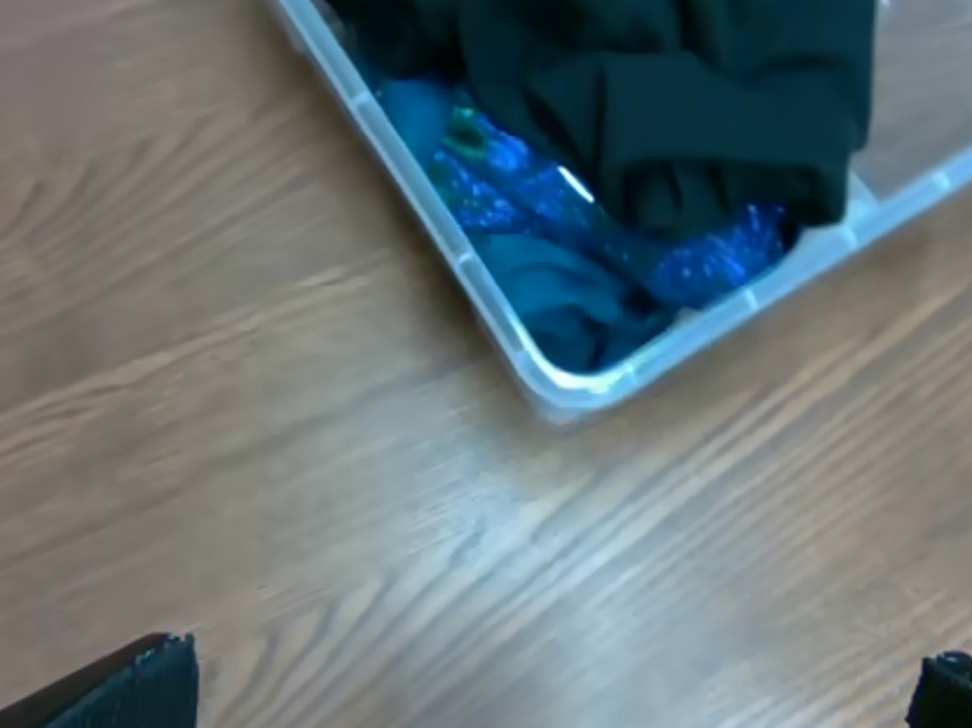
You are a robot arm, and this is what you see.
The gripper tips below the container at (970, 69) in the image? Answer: yes
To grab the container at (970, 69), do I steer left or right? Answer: right
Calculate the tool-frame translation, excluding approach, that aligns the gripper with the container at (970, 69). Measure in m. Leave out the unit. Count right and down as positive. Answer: 0.19, -0.06
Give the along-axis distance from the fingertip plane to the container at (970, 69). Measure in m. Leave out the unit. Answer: 0.32
